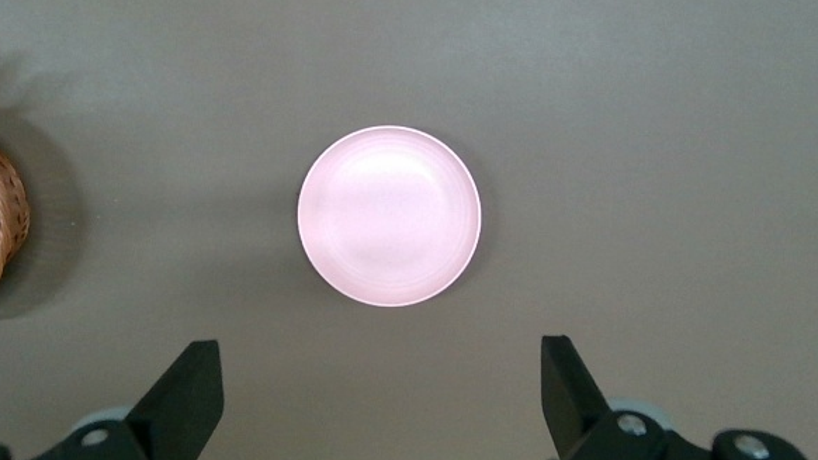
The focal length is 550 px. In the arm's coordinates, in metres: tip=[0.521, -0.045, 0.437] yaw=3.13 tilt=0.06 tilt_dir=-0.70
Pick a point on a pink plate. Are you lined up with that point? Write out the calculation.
Pink plate: pixel (388, 199)
Spot straight below the gripper: (424, 176)
Gap right in the picture: about -0.040 m
Gap up in the picture: about -0.024 m
Picture right, in the arm's axes = (cos(yaw), sin(yaw)) = (cos(3.13), sin(3.13)) = (-1.000, 0.012)
Picture up, in the arm's axes = (-sin(yaw), cos(yaw)) = (-0.012, -1.000)
Move = gap right * picture right + gap up * picture up = -0.040 * (-1.000, 0.012) + (-0.024) * (-0.012, -1.000) = (0.040, 0.024) m
Goal = tip + move = (0.521, -0.045) + (0.040, 0.024) = (0.561, -0.021) m
Length of the move = sqrt(0.040^2 + 0.024^2) = 0.047 m
Lined up (within 0.02 m)? 0.047 >= 0.02, so no
